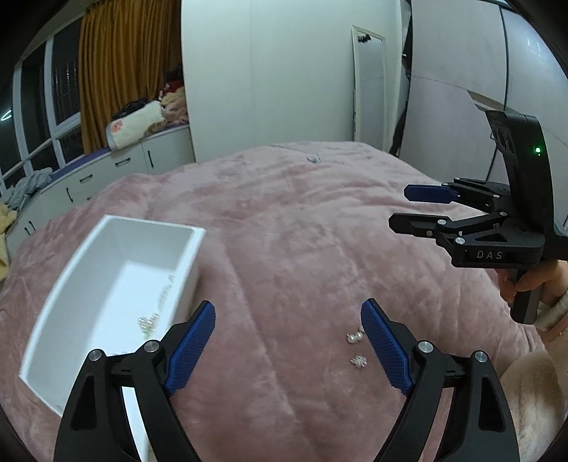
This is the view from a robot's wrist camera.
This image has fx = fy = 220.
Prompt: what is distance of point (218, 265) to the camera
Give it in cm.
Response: 35.9 cm.

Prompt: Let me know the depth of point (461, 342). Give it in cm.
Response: 24.2 cm.

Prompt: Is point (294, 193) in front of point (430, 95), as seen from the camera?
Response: Yes.

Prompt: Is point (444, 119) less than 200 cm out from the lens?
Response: Yes.

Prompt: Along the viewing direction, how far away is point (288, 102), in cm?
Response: 118.9 cm.

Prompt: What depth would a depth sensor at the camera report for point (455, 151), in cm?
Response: 117.9 cm.

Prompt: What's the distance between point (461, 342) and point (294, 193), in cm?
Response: 49.2 cm.

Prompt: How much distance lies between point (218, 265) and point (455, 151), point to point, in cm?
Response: 180.3 cm.

